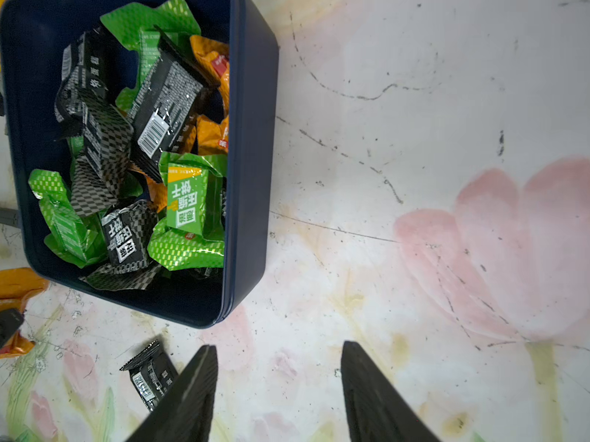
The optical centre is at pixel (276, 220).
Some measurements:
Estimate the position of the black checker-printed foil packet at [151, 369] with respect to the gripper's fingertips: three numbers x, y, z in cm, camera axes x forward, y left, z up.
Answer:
(13.9, 11.9, -8.3)
